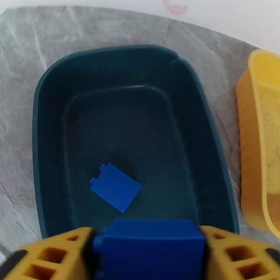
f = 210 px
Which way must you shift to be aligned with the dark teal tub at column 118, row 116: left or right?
left
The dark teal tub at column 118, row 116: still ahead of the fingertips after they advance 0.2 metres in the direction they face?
no
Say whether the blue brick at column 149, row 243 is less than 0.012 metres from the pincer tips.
no
